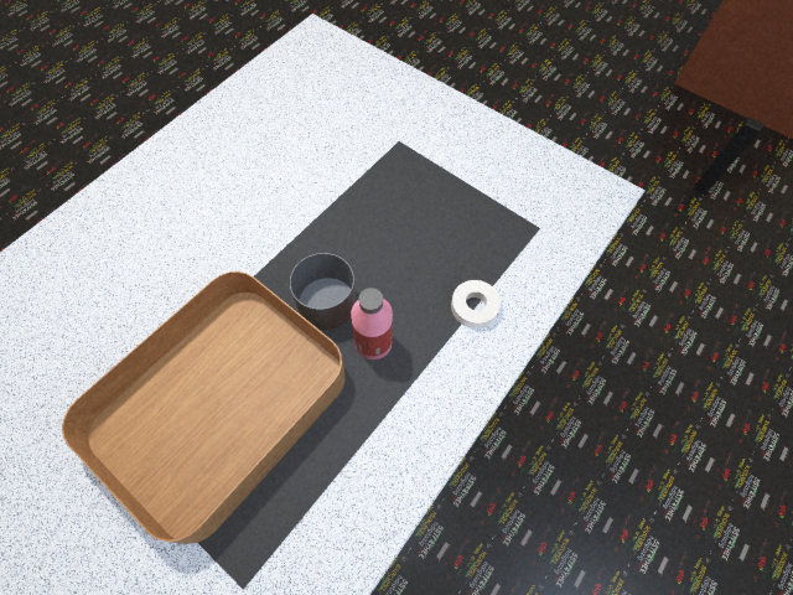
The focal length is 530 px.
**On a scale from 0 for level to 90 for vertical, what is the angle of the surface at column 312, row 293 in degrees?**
About 1°

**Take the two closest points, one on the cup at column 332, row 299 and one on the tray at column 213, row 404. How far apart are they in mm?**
About 10 millimetres

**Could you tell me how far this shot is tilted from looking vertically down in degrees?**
About 27°

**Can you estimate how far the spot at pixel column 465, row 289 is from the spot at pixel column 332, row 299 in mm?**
About 202 millimetres

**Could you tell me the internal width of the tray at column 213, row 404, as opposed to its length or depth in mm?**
About 230 millimetres

